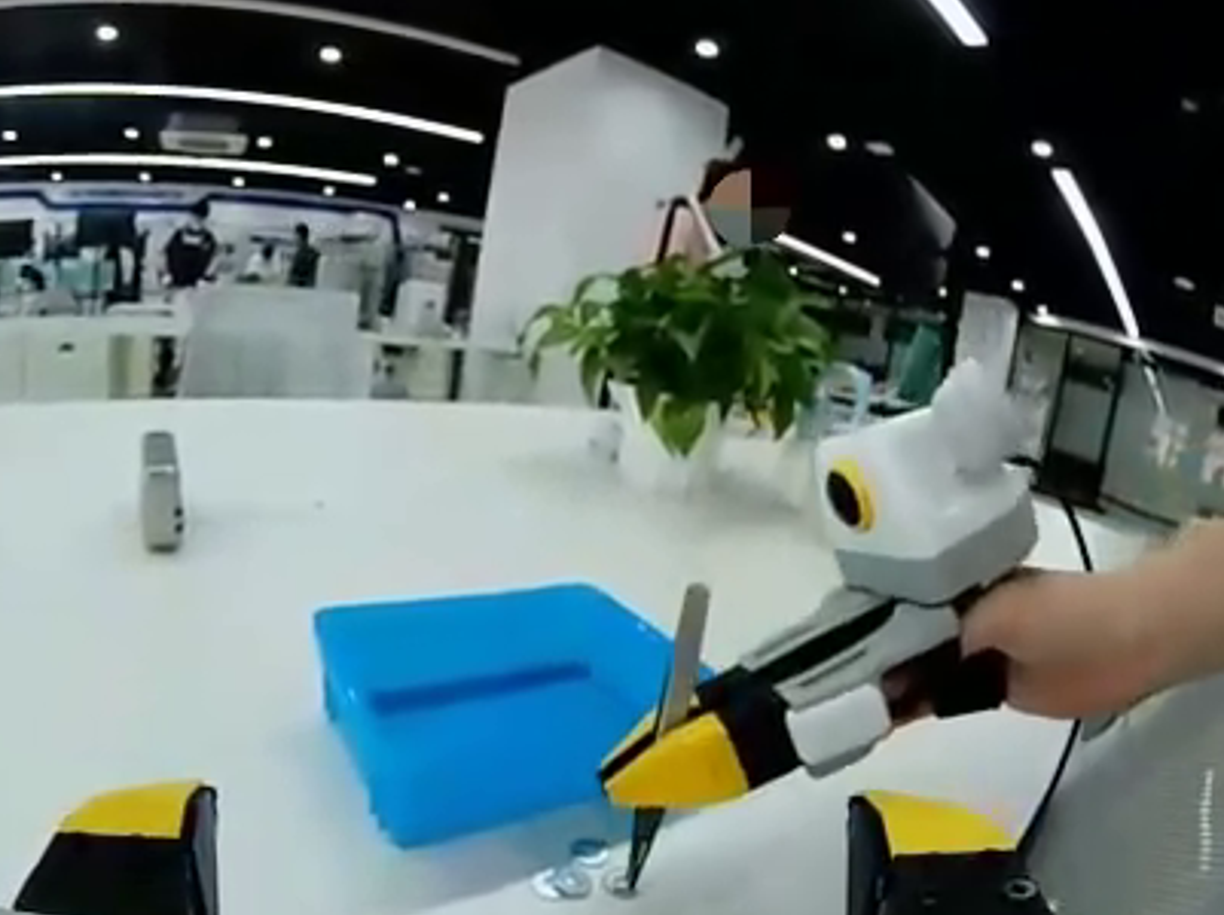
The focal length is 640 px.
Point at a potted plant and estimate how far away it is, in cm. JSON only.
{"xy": [697, 346], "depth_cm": 70.1}
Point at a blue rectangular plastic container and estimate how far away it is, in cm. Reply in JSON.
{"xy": [480, 712], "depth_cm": 32.3}
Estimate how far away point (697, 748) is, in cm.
19.4
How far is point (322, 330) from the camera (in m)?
1.701
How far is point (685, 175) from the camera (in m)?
3.042
